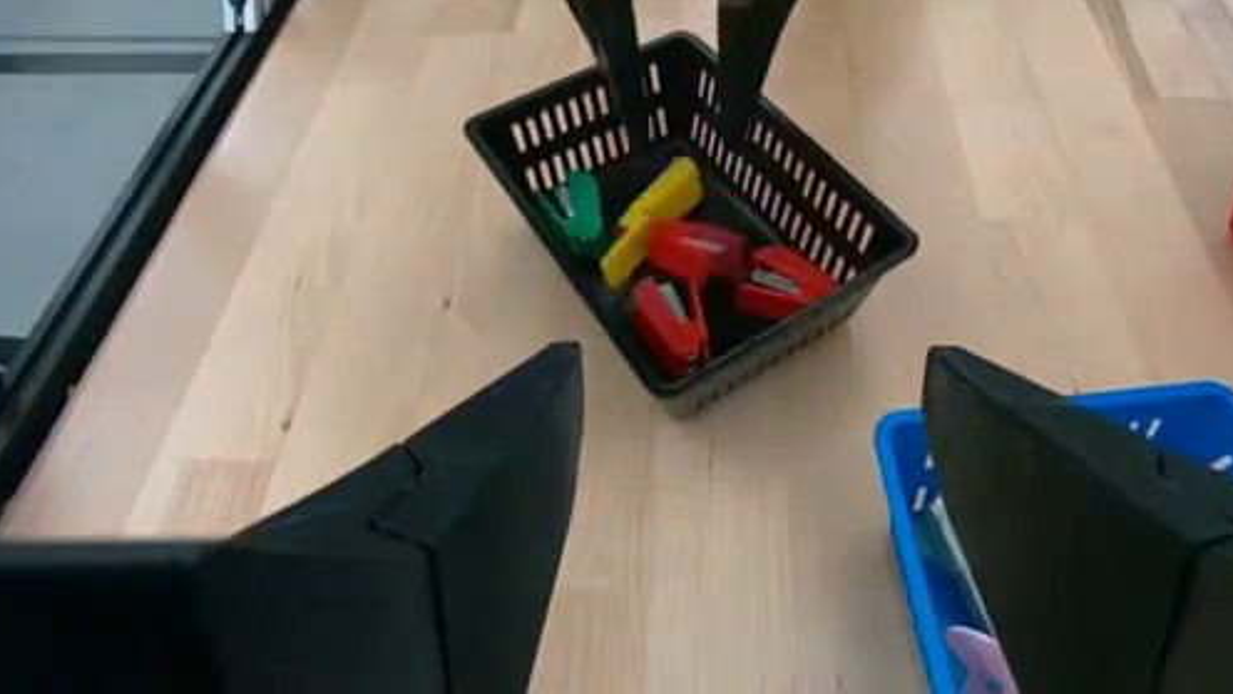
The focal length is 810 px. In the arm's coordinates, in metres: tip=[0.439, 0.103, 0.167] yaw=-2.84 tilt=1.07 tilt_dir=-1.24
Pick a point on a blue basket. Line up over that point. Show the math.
Blue basket: at (1199, 419)
Spot straight below the gripper: (750, 690)
Error right in the image ≈ 0.138 m
Error up in the image ≈ 0.062 m
Image right, in the arm's axes = (cos(yaw), sin(yaw)) = (cos(-2.84), sin(-2.84)) = (-0.955, -0.297)
Image up, in the arm's axes = (-sin(yaw), cos(yaw)) = (0.297, -0.955)
Move = error right × image right + error up × image up = 0.138 × (-0.955, -0.297) + 0.062 × (0.297, -0.955) = (-0.113, -0.100) m
New position = tip + move = (0.439, 0.103) + (-0.113, -0.100) = (0.326, 0.003) m
Length of the move = √((-0.113)² + (-0.100)²) = 0.151 m
Already lined up (within 0.02 m)? 0.151 ≥ 0.02, so no
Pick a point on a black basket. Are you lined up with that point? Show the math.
Black basket: at (784, 195)
Spot straight below the gripper: (750, 690)
Error right in the image ≈ 0.022 m
Error up in the image ≈ 0.179 m
Image right, in the arm's axes = (cos(yaw), sin(yaw)) = (cos(-2.84), sin(-2.84)) = (-0.955, -0.297)
Image up, in the arm's axes = (-sin(yaw), cos(yaw)) = (0.297, -0.955)
Move = error right × image right + error up × image up = 0.022 × (-0.955, -0.297) + 0.179 × (0.297, -0.955) = (0.032, -0.177) m
New position = tip + move = (0.439, 0.103) + (0.032, -0.177) = (0.471, -0.074) m
Length of the move = √(0.032² + (-0.177)²) = 0.180 m
Lined up (within 0.02 m)? 0.180 ≥ 0.02, so no
